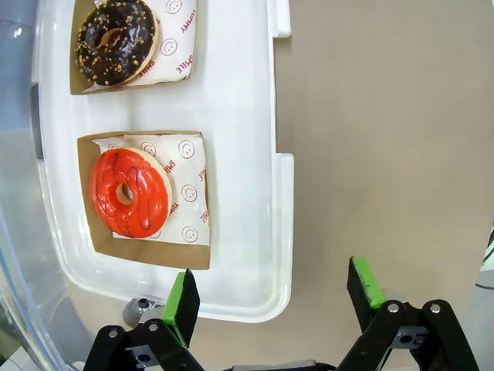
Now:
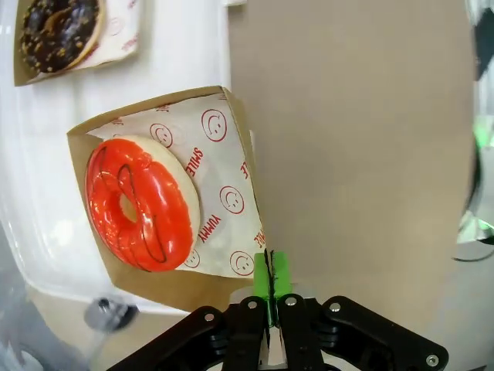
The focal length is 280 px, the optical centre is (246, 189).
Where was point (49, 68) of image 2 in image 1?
[106, 82]
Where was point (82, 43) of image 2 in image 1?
[138, 62]
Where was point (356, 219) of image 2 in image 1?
[387, 241]
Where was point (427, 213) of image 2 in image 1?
[455, 239]
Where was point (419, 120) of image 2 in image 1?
[452, 150]
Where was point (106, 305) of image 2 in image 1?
[146, 305]
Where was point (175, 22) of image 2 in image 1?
[227, 48]
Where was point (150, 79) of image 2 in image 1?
[202, 99]
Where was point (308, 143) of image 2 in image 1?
[347, 168]
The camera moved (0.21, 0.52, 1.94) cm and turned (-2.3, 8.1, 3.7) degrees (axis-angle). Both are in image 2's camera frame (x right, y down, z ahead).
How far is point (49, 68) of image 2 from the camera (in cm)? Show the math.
In image 1: (106, 82)
Lens distortion: too large to triangulate
Estimated depth: about 18.4 cm
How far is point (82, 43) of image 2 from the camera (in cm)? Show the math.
In image 1: (138, 62)
Lens distortion: too large to triangulate
Estimated depth: about 18.3 cm
